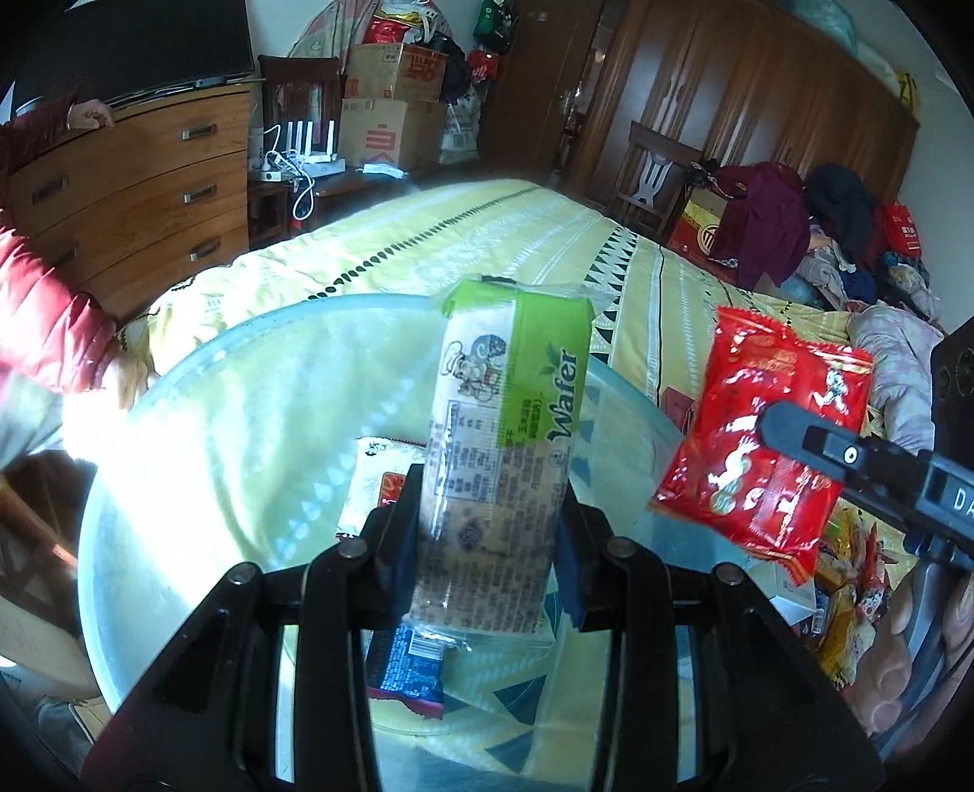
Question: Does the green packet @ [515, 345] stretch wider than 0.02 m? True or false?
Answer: true

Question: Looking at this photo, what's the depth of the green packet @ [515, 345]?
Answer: 0.094 m

